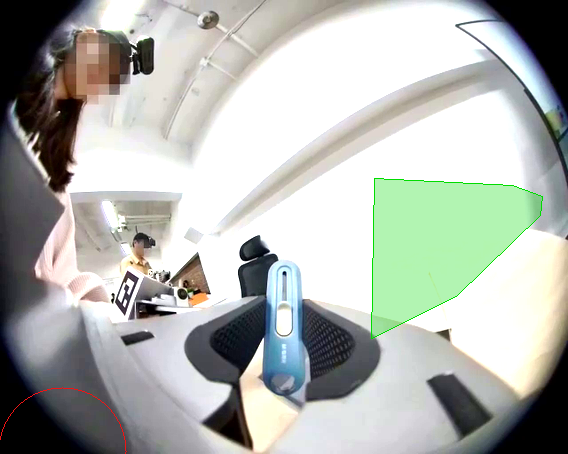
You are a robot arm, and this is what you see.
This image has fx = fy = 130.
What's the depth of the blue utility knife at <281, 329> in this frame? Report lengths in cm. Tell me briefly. Somewhere near 10 cm.
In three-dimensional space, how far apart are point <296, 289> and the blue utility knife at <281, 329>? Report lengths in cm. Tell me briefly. approx 4 cm
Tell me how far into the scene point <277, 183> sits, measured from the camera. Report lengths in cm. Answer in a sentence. It's about 99 cm away.
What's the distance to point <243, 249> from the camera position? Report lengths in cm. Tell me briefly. About 119 cm from the camera.
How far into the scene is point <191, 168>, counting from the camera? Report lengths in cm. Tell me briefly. Roughly 164 cm from the viewpoint.
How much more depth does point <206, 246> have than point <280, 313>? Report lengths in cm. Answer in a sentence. Point <206, 246> is 138 cm farther back.
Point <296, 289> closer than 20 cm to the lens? yes
